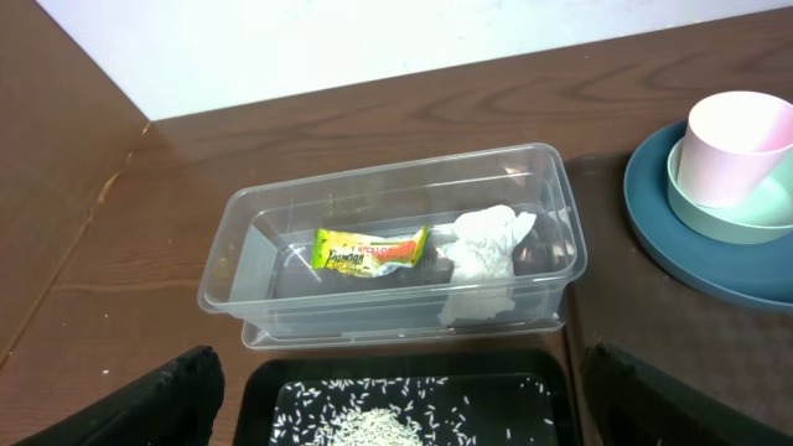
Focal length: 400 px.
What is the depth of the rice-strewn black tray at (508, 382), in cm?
34.7
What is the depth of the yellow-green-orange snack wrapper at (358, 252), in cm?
44.0
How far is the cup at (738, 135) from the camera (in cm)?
33.4
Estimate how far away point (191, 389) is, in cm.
8.3
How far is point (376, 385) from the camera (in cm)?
36.7
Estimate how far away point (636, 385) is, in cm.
7.4
